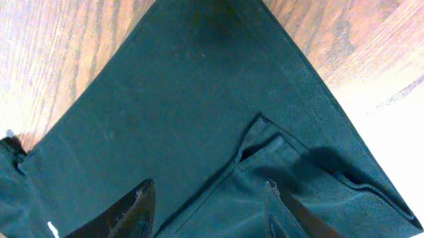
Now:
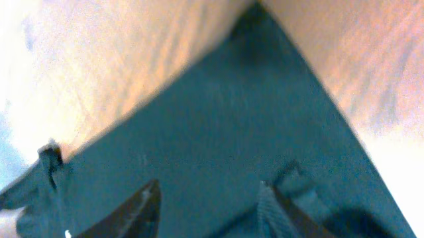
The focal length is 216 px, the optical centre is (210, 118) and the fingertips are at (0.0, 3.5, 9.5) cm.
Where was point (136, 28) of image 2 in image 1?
out of view
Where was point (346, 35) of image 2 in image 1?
out of view
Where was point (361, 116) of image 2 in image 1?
[317, 49]
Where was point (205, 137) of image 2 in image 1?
[168, 101]
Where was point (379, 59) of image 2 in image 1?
out of view
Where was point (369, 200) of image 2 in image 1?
[335, 139]
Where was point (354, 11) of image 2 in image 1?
out of view
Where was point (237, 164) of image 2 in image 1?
[204, 122]
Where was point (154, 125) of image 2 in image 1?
[114, 99]
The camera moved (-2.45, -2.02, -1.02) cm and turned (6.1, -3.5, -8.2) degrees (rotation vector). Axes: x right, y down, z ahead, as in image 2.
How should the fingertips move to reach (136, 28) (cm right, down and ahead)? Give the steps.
In image 1: out of view, so can't triangulate
Depth ≈ 27.0 cm
Right of the camera = (x − centre x) × depth / focal length = (136 − 210) × 27.0 / 216 = -9.2 cm
Down from the camera = (y − centre y) × depth / focal length = (28 − 118) × 27.0 / 216 = -11.2 cm
From the fingertips = (right, down, depth) − fingertips = (-9.2, -11.2, 27.0) − (0.0, 3.5, 9.5) = (-9.2, -14.7, 17.5) cm
Between the fingers? no
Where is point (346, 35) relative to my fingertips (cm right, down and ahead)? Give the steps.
In image 1: out of view, so can't triangulate
Depth ≈ 18.0 cm
Right of the camera ≈ 11.5 cm
Down from the camera ≈ -7.0 cm
From the fingertips = (right, down, depth) − fingertips = (11.5, -7.0, 18.0) − (0.0, 3.5, 9.5) = (11.5, -10.5, 8.5) cm
Between the fingers? no
